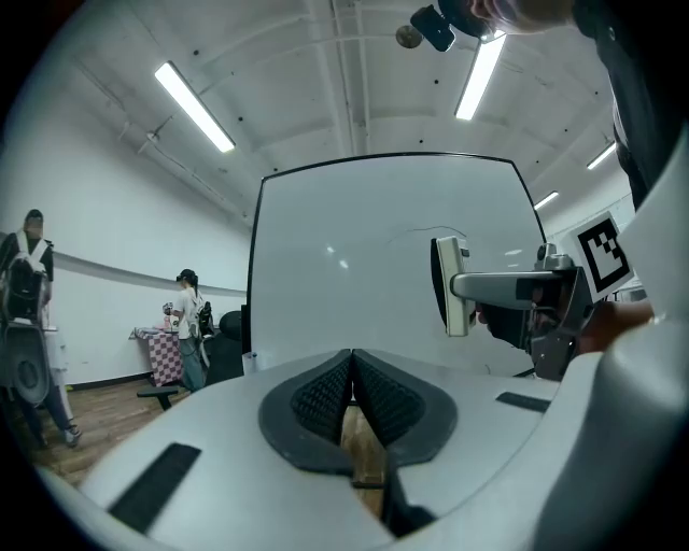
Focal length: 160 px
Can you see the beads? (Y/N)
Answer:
N
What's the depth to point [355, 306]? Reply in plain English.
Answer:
About 0.545 meters from the camera.
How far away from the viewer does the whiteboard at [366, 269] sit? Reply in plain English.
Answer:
0.565 meters or so.
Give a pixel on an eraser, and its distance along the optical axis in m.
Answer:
[450, 284], 0.153 meters
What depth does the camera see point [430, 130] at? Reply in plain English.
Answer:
2.022 meters from the camera.
